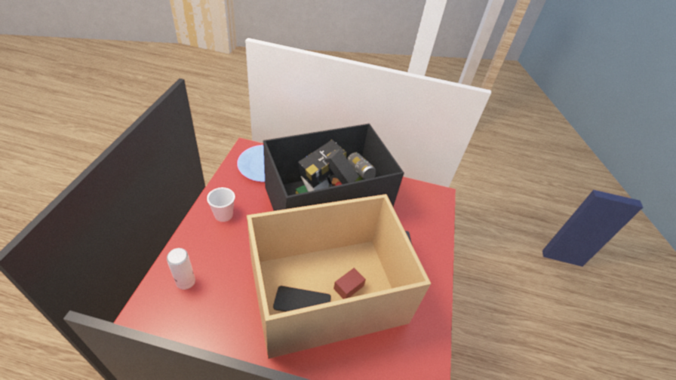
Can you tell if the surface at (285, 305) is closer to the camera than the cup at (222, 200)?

Yes.

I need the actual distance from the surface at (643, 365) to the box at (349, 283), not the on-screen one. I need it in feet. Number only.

5.8

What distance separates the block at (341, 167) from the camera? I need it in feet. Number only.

3.9

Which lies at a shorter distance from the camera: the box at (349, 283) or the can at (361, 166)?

box

